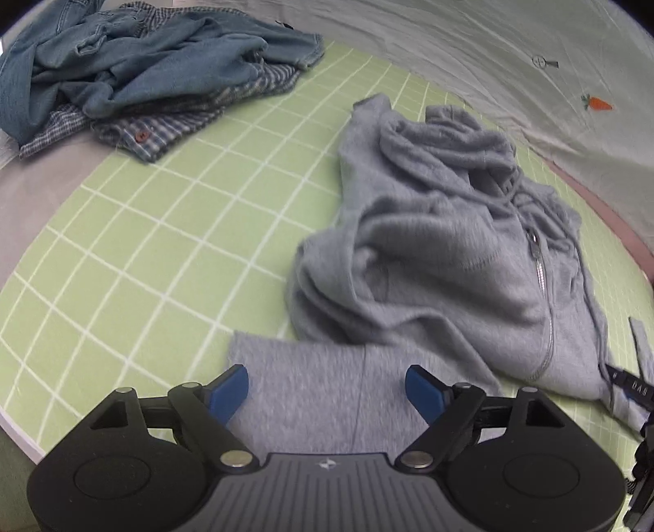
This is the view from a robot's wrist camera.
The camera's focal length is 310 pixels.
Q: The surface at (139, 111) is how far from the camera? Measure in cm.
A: 19.9cm
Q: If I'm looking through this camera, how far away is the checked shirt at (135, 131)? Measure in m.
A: 0.197m
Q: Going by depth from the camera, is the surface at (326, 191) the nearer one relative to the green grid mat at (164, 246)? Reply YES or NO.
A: NO
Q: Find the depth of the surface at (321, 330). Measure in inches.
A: 7.1in
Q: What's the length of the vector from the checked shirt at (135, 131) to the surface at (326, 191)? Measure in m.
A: 0.182m
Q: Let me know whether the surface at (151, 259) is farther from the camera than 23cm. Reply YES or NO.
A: NO
